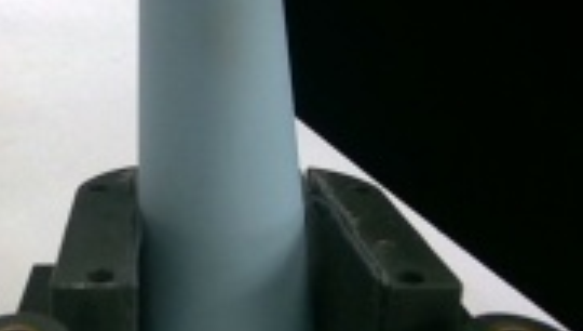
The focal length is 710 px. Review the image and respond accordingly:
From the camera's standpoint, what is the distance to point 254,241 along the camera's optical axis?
0.299 feet

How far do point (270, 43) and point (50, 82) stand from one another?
25.9 cm

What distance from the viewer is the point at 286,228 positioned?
9.4cm

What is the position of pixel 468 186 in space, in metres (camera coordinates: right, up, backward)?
(0.203, -0.025, -0.882)

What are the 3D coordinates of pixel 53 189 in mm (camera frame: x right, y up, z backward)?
(-92, -9, -262)

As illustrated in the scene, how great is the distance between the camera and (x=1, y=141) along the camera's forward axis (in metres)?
0.265

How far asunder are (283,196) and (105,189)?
0.027 metres

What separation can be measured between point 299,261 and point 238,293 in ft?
0.034

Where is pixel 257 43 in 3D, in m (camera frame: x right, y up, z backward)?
(-0.005, 0.016, -0.094)

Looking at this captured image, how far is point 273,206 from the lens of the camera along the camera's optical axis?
0.093 meters

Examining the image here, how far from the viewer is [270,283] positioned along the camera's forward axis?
92 mm

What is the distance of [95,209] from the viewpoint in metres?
0.091

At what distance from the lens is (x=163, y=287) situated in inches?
3.54

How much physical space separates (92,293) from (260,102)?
35 millimetres

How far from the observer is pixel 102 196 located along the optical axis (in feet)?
0.317

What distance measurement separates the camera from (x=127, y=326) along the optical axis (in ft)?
0.244
